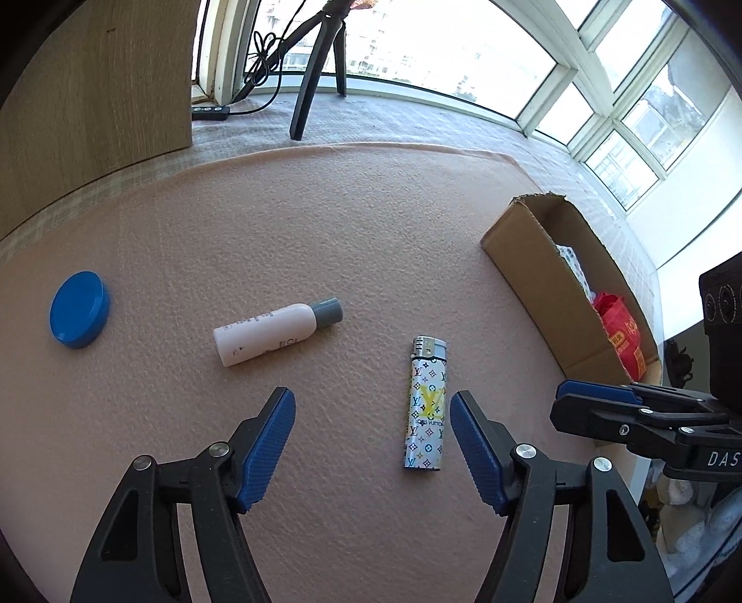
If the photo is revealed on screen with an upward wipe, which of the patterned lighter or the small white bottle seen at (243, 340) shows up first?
The patterned lighter
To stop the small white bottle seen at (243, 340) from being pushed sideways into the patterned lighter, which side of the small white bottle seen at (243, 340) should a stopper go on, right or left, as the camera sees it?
Right
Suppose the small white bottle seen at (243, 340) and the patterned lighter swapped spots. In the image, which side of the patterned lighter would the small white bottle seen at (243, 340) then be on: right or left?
Right
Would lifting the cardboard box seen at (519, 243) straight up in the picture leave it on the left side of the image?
No
